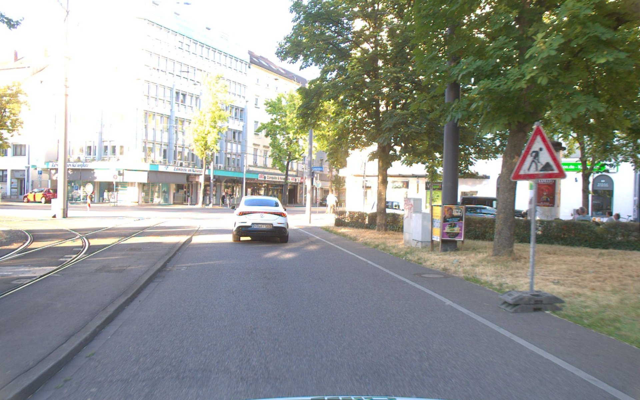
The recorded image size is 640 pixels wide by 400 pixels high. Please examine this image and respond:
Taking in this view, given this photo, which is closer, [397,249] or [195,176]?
[397,249]

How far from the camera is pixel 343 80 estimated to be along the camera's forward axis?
21.2 metres

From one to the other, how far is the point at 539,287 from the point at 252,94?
67249 mm

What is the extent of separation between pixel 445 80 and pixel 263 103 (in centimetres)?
6539

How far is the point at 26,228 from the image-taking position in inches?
778

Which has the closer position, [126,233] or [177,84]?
[126,233]

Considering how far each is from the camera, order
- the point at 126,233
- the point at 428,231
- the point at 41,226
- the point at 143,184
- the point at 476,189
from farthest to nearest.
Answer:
the point at 143,184 > the point at 476,189 > the point at 41,226 > the point at 126,233 > the point at 428,231

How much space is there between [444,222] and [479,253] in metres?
1.32

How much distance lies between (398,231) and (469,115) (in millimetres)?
9337

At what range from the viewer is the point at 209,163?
212 feet

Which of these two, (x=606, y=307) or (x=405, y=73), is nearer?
(x=606, y=307)

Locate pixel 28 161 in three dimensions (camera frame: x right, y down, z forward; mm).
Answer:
(-33620, -3825, 61024)

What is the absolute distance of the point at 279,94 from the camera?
74.6 meters

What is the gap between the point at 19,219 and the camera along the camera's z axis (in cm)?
2535

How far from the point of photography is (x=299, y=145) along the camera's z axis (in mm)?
74416

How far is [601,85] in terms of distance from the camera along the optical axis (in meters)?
14.4

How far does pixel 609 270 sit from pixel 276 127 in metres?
63.7

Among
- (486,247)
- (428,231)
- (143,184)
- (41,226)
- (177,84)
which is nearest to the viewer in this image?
(486,247)

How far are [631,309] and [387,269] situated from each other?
199 inches

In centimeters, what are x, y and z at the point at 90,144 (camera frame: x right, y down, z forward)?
(-2515, -535, 5767)

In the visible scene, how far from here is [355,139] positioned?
2194cm

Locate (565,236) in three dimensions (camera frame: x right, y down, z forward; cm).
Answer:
(752, 118, 1686)

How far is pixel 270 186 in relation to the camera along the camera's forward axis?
78.6m
